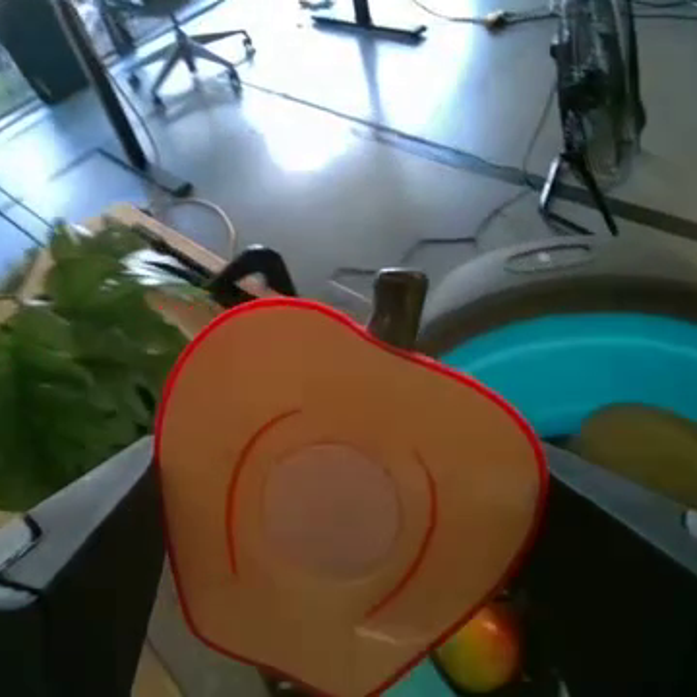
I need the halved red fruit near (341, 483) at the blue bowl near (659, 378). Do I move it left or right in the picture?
right

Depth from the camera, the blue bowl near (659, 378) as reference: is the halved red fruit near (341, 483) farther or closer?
closer

